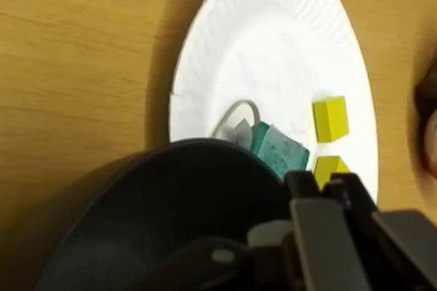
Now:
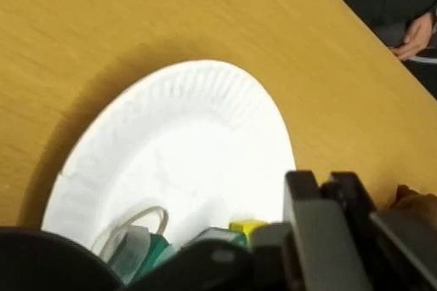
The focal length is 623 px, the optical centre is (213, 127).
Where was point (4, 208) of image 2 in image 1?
[134, 137]
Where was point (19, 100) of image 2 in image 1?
[118, 34]
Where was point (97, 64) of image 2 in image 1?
out of view
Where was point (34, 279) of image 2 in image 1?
[188, 191]
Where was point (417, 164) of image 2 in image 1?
out of view
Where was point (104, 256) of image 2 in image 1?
hidden
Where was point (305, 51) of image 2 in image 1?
out of view
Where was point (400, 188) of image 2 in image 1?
out of view
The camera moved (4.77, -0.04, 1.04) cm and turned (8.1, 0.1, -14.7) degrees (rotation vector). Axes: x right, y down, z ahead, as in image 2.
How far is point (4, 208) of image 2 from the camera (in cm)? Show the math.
Same point in image 1: (134, 137)
Lens distortion: small
With the camera's turn undone = (134, 137) rotated by (-8.1, -0.1, 14.7) degrees = (121, 204)
Disparity in x = 121 - 4 = 117 px
Pixels from centre = 121 - 213 = -92 px
Depth = (focal length * move right - pixels from centre * move ahead) / disparity = (623 * 4.77 - (-92) * 1.04) / 117 = (2971.71 - (-95.68)) / 117 = 3067.39 / 117 = 26.2 cm
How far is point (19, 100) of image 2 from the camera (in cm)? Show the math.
Same point in image 1: (118, 34)
Lens distortion: small
With the camera's turn undone = (118, 34) rotated by (-8.1, -0.1, 14.7) degrees = (133, 101)
Disparity in x = 133 - 19 = 114 px
Pixels from centre = 133 - 213 = -80 px
Depth = (focal length * move right - pixels from centre * move ahead) / disparity = (623 * 4.77 - (-80) * 1.04) / 114 = (2971.71 - (-83.2)) / 114 = 3054.91 / 114 = 26.8 cm
